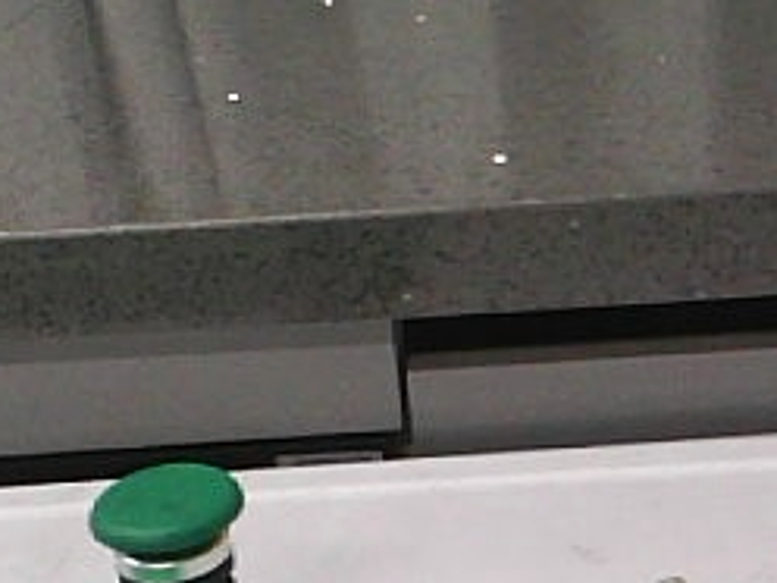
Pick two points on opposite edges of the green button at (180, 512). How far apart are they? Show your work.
Physical size: about 3.7 cm
Opposite edges: (92, 512), (239, 512)
Apparent size = 239 - 92 = 147 px
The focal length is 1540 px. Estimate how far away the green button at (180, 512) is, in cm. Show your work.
Distance = focal length * physical size / apparent size = 1540 * 3.7 / 147 = 38.8 cm
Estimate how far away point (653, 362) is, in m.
0.56
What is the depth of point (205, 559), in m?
0.39
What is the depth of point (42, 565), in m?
0.52
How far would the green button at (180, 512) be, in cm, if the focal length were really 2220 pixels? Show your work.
Distance = focal length * physical size / apparent size = 2220 * 3.7 / 147 = 55.9 cm
